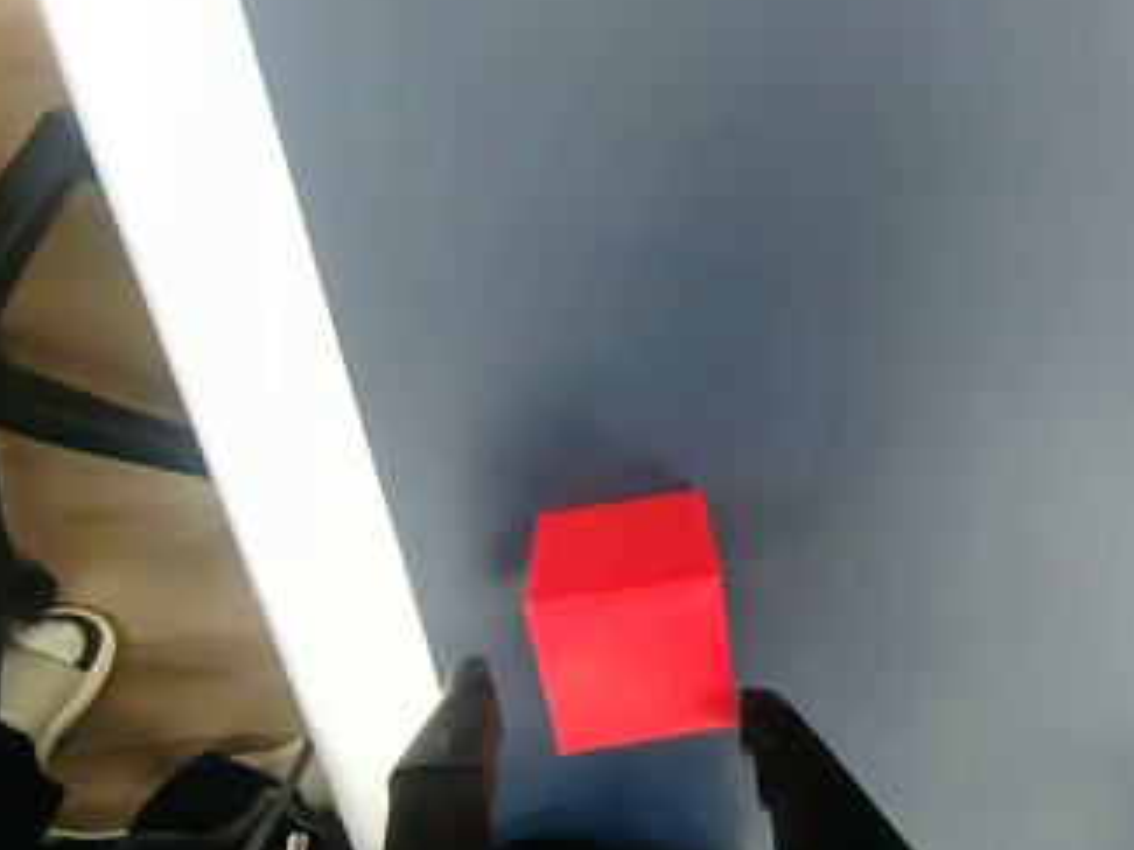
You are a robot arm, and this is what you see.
Q1. I'd like to know the width of the red cube seen at (624, 575).
A1. about 2.8 cm

Q2. How far does the camera sit from the red cube seen at (624, 575)?
A2. about 12.6 cm

